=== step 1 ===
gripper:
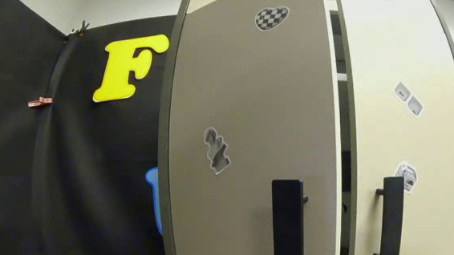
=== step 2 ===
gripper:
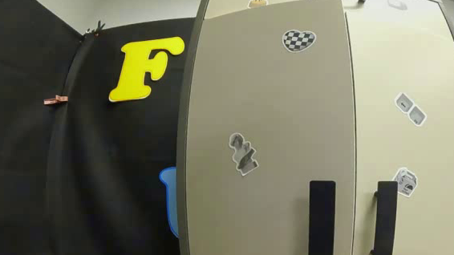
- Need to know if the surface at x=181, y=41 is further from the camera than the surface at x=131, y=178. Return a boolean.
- true
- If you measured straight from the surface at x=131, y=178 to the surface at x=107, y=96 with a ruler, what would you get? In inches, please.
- 16.2 inches
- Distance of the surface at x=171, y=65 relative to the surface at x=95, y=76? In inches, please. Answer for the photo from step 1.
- 28.1 inches
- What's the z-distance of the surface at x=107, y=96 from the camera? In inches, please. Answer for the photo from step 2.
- 40.6 inches
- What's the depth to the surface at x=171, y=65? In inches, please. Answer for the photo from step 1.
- 18.8 inches
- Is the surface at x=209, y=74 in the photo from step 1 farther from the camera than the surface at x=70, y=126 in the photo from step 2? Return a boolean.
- false
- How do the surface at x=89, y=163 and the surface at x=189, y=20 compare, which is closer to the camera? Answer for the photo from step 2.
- the surface at x=89, y=163
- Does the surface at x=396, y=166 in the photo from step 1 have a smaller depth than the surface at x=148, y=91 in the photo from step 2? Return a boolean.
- true
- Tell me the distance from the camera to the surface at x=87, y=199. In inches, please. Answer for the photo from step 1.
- 33.9 inches
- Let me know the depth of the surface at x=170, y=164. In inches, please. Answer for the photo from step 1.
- 16.9 inches
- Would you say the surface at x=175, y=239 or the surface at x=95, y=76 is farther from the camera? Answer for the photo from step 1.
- the surface at x=95, y=76
